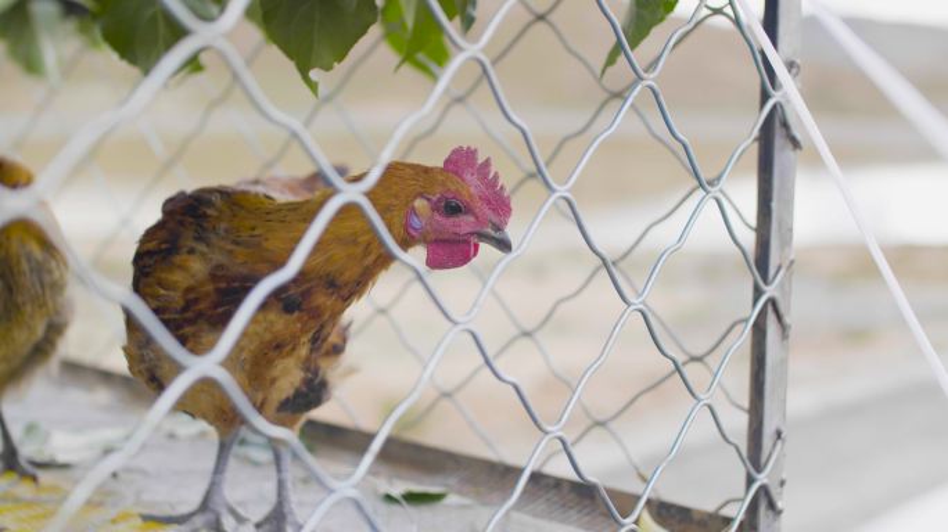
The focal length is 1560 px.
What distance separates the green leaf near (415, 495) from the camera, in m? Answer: Approximately 1.221 m
